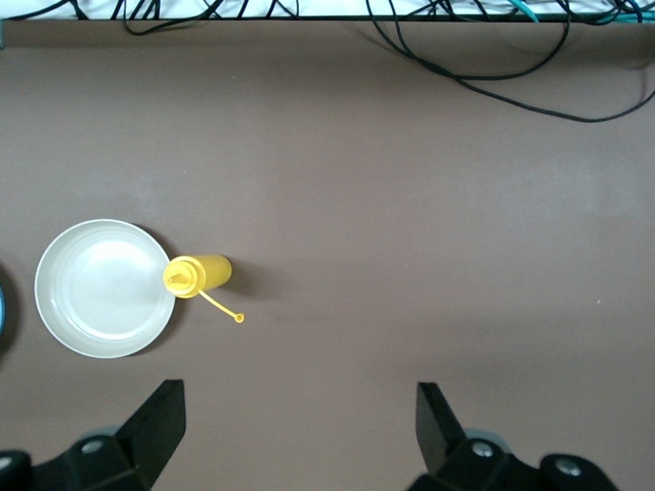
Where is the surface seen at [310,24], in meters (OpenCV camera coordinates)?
(-0.029, -0.330, 0.581)

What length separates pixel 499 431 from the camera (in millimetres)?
596

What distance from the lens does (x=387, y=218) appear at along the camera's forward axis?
0.587m

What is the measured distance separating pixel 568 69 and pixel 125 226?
27.30 inches

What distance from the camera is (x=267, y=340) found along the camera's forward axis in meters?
0.587

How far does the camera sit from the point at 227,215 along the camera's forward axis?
1.912 ft

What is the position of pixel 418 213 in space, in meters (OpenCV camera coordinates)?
(0.131, -0.050, 0.588)

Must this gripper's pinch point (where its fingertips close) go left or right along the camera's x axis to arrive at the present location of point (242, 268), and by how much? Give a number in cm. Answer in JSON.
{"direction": "left", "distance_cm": 11.9}

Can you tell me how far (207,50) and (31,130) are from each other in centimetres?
28.4

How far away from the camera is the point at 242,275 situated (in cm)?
58.5

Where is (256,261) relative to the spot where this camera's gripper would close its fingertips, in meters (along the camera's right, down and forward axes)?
(-0.098, -0.039, 0.421)

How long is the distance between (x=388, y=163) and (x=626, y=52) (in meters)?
0.399

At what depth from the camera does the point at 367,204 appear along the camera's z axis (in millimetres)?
586

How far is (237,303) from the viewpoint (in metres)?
0.585

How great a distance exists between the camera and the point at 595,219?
59.5cm

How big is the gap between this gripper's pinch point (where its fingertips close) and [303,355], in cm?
43.7

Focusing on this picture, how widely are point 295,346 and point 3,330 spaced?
0.431 m

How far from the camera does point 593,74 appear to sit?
0.592m

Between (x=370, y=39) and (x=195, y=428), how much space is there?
2.083 feet

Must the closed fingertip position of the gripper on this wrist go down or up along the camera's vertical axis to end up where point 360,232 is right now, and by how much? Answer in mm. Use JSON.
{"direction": "up", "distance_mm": 81}

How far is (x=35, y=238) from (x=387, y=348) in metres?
0.545

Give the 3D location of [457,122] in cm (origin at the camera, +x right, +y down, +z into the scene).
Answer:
(19.1, -18.7, 58.8)
